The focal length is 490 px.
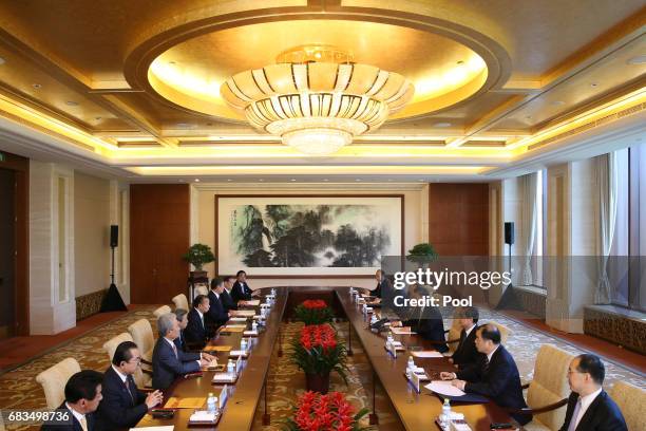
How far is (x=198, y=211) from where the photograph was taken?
13.2m

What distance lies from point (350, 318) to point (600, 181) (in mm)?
5236

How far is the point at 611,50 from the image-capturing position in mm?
4184

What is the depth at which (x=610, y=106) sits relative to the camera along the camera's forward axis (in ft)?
21.3

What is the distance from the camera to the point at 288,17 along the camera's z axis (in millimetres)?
3553

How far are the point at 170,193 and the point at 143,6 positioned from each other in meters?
9.61

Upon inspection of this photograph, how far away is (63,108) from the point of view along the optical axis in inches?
258

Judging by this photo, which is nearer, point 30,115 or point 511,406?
point 511,406

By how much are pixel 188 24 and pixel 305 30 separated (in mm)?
1250

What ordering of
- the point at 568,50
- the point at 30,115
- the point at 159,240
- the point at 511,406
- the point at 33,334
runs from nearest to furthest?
the point at 511,406, the point at 568,50, the point at 30,115, the point at 33,334, the point at 159,240

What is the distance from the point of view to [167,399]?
11.8 feet

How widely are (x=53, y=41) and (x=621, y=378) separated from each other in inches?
291

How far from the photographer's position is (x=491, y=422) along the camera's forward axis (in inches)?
126

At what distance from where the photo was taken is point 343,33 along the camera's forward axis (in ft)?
15.0

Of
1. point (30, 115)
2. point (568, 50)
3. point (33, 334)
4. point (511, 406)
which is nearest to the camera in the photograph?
point (511, 406)

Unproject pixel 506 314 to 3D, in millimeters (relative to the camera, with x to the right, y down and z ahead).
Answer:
(4152, 2238, 11086)

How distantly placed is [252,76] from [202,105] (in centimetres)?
267

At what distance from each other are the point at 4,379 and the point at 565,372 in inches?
256

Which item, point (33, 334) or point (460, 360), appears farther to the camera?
point (33, 334)

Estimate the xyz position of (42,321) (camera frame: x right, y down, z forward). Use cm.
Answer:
(-497, 188, 866)

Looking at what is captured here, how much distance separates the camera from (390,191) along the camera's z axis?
1315 cm

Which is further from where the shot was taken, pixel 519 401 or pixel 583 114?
pixel 583 114

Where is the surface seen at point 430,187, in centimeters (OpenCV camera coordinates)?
(281, -73, 1283)
